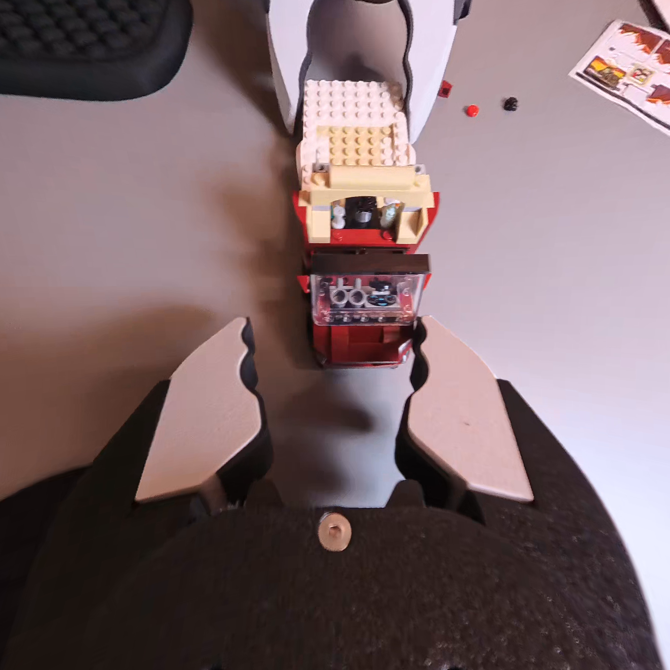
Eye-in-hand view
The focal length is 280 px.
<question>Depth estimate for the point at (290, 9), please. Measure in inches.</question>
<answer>6.0 inches</answer>
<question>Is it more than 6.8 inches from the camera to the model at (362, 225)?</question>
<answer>Nope</answer>
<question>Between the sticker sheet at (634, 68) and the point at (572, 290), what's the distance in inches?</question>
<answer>8.0 inches</answer>
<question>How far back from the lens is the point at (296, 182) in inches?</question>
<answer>7.5 inches</answer>
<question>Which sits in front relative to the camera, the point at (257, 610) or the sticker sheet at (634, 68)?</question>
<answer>The point at (257, 610)</answer>
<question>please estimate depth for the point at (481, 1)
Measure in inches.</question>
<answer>9.3 inches</answer>
